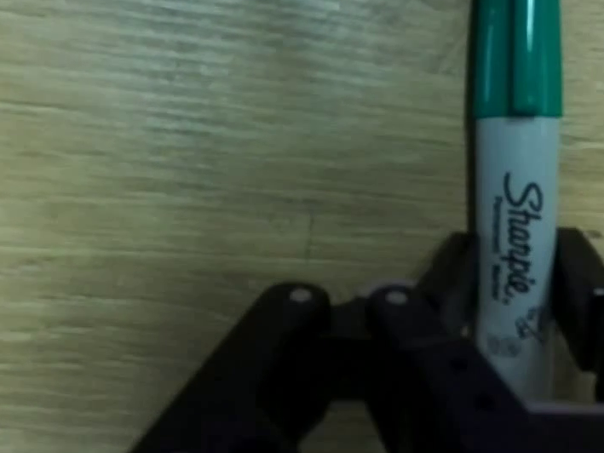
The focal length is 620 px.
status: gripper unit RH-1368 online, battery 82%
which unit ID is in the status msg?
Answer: RH-1368
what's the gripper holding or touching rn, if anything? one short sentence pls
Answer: The gripper's black fingers are around a Sharpie marker.
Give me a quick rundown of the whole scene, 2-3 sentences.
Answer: A green-capped Sharpie with a white barrel sits between the black fingers of a gripper at the lower right. Underneath is a light wood-grain surface, and the rest of it looks clear. The image is a bit dim and blurry.
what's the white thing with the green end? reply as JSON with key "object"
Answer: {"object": "Sharpie permanent marker"}
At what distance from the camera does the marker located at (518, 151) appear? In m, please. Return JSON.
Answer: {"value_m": 0.148}
